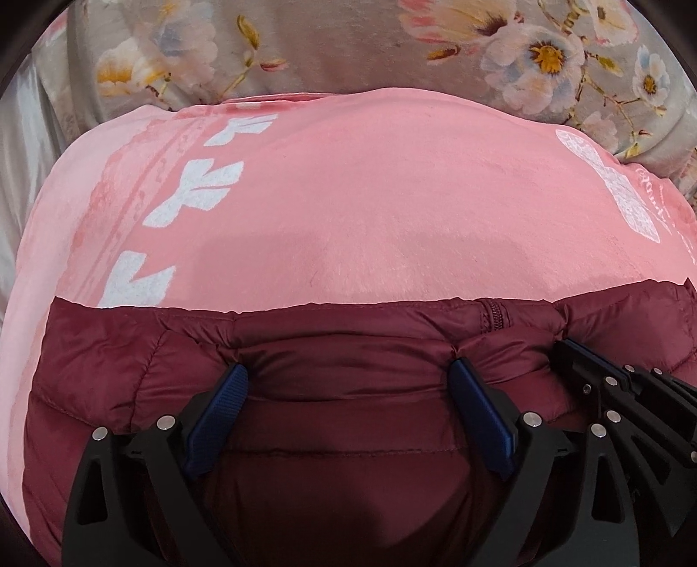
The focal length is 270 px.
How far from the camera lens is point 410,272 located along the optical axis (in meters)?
0.169

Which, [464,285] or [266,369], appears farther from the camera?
[464,285]

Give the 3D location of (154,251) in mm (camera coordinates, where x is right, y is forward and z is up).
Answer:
(-170, 188, 37)

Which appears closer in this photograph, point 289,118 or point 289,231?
point 289,231

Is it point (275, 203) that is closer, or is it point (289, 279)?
point (289, 279)

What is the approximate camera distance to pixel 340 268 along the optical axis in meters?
0.171

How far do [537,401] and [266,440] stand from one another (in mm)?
118

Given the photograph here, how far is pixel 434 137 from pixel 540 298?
215 mm

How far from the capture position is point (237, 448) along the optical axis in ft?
0.287

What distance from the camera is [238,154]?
0.268m

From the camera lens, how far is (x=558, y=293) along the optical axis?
14.9 centimetres

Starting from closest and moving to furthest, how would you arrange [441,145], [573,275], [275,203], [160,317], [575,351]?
[575,351] → [160,317] → [573,275] → [275,203] → [441,145]

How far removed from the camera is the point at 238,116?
33.2cm

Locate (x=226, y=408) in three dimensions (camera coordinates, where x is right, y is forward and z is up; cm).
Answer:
(-4.6, 8.7, -4.3)

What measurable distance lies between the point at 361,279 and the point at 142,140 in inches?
14.96

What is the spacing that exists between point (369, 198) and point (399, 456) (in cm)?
18.9

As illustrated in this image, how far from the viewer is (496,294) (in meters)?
0.155

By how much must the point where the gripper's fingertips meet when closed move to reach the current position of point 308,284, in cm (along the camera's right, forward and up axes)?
(-2.5, 3.3, 4.0)

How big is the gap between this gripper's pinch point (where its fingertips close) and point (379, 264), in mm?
70

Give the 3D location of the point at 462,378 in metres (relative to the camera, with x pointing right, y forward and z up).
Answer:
(0.044, 0.095, -0.033)

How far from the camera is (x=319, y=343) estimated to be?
0.345 feet

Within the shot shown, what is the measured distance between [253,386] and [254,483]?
0.043m

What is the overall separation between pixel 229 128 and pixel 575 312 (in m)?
0.438

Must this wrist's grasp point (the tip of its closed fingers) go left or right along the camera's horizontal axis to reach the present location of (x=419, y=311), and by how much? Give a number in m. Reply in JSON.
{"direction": "right", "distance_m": 0.030}

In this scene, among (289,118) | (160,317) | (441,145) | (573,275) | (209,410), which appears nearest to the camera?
(209,410)

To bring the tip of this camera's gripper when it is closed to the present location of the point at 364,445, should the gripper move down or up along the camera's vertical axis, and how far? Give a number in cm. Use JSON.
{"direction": "down", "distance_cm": 2.1}

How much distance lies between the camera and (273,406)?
0.334 feet
